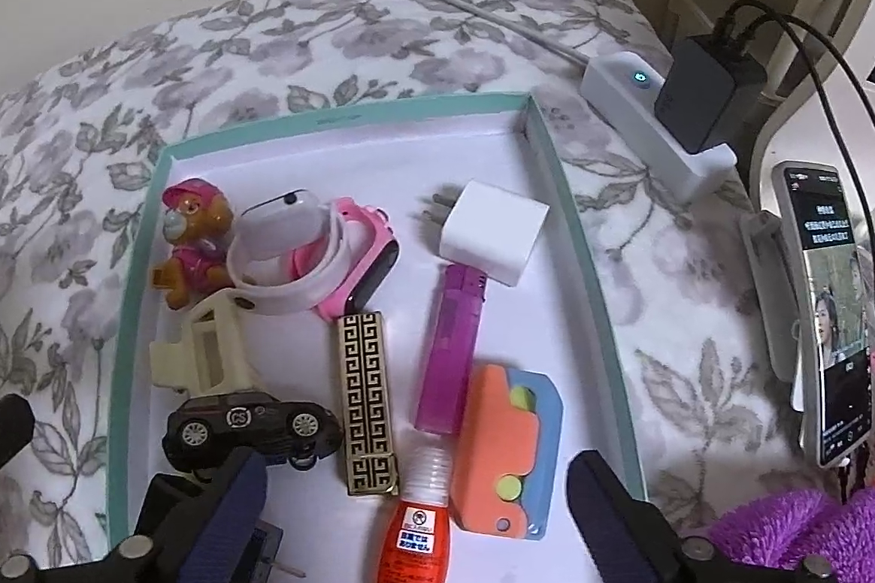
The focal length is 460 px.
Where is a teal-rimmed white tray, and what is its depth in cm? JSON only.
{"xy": [346, 116], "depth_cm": 25.1}
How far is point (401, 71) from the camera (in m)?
0.298
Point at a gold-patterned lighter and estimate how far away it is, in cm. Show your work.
Pixel: (369, 399)
Opposite edges: (355, 314), (373, 495)
Apparent size = sqrt((373 - 355)**2 + (495 - 314)**2) = 182 px
Actual size ~ 7.9 cm
Distance = focal length * actual size / apparent size = 460 * 7.9 / 182 = 20.0 cm
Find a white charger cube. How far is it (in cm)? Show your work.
Pixel: (495, 230)
Opposite edges: (448, 213), (533, 248)
Apparent size = sqrt((533 - 448)**2 + (248 - 213)**2) = 92 px
Actual size ~ 4.3 cm
Distance = focal length * actual size / apparent size = 460 * 4.3 / 92 = 21.5 cm
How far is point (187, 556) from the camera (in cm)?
6.8
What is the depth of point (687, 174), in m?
0.227
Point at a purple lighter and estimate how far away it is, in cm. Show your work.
Pixel: (452, 353)
Opposite edges: (427, 345), (473, 354)
Apparent size = sqrt((473 - 427)**2 + (354 - 345)**2) = 47 px
Actual size ~ 2.1 cm
Distance = focal length * actual size / apparent size = 460 * 2.1 / 47 = 20.6 cm
